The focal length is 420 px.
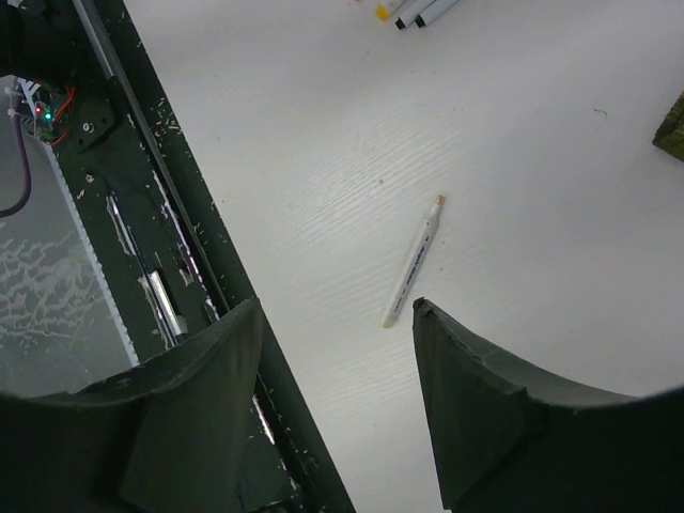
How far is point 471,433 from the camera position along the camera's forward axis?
8.2 cm

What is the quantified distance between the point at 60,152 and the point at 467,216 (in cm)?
44.3

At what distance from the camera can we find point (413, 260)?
12.62 inches

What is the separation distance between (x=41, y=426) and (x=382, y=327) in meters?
0.307

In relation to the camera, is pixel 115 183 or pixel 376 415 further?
pixel 115 183

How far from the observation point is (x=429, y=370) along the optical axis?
12.3cm

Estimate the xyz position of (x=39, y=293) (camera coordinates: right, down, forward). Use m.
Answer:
(-0.358, 0.042, 0.489)

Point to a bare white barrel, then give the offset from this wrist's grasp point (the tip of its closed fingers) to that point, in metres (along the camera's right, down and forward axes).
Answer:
(414, 262), offset (0.057, -0.013, 0.172)

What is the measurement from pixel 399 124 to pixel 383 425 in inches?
9.67

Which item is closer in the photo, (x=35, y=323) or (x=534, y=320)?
(x=534, y=320)

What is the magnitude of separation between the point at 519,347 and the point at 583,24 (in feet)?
0.751

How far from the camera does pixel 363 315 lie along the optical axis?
34.7 centimetres

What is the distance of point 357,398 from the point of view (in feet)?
1.155

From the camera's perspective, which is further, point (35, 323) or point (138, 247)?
point (35, 323)

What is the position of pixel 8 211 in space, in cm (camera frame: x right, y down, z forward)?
(-40.4, -5.7, 50.0)

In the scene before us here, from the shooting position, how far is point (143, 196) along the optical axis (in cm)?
42.6

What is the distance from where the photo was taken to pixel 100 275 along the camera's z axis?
450 mm

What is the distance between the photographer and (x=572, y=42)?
0.933 ft
